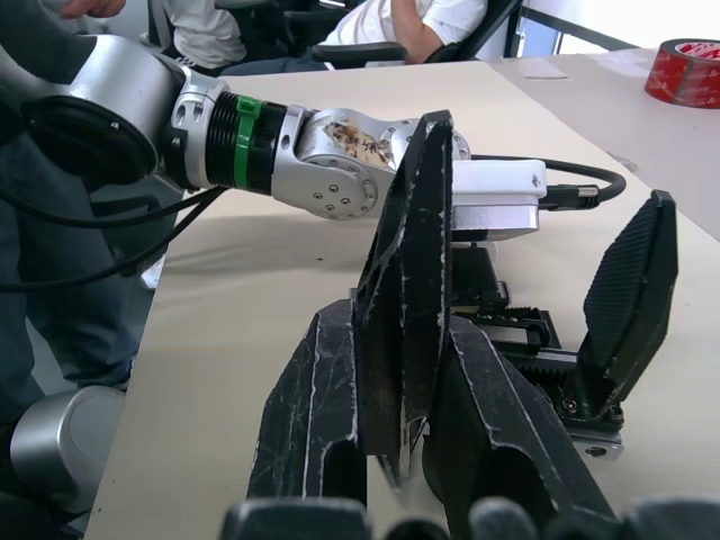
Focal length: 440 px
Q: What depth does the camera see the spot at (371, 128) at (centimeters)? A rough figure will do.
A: ~26 cm
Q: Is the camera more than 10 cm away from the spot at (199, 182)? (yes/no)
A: yes
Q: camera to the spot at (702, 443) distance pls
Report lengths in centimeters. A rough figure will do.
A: ~20 cm
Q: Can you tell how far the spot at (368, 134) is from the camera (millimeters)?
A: ~256 mm
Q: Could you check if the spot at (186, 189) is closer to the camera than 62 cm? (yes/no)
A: yes
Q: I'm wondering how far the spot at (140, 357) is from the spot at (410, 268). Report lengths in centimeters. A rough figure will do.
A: ~23 cm
